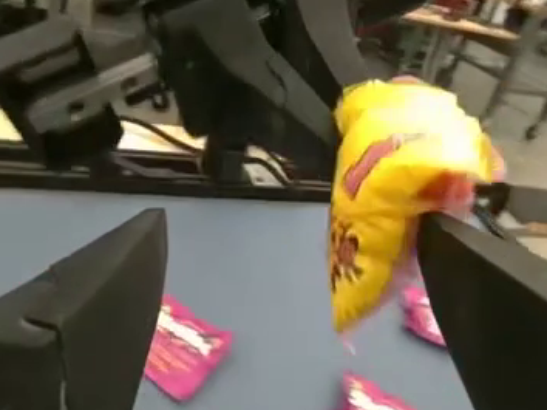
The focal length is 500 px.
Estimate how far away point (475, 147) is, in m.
0.106
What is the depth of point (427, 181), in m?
0.102
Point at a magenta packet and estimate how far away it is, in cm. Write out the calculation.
Position in the image: (190, 345)
Edges: (158, 386), (198, 319)
Size in pixels = √((198 − 158)² + (386 − 319)²) = 78 px
Real size ≈ 6.5 cm
Distance from the camera = focal length × real size ÷ size in pixels = 500 × 6.5 ÷ 78 = 41.7 cm
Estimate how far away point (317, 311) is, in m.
0.477
